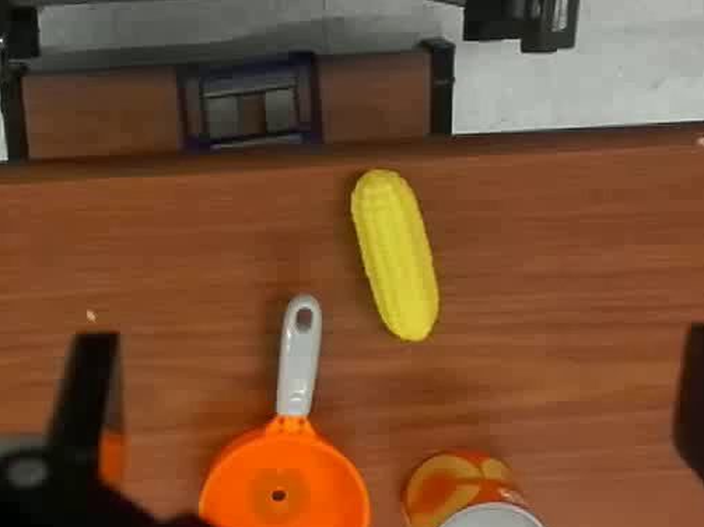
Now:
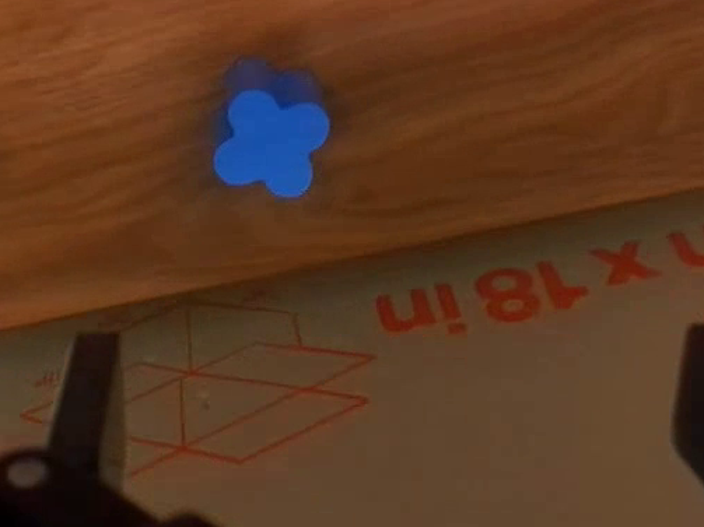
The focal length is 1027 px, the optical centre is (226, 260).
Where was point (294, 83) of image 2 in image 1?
out of view
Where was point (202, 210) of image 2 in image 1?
out of view
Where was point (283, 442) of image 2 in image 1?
out of view
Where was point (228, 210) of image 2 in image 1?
out of view
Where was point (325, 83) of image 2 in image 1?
out of view
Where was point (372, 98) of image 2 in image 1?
out of view
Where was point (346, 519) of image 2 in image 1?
out of view
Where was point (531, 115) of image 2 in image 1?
out of view
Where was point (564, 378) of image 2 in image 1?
out of view
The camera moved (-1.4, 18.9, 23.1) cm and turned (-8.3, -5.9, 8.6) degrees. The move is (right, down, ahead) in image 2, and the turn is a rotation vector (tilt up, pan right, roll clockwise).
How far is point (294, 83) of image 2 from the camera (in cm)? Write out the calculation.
Match in image 1: out of view, so can't triangulate
Estimated depth ≈ 37.5 cm
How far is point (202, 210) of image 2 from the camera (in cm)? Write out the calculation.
Match in image 1: out of view, so can't triangulate
Estimated depth ≈ 41.3 cm
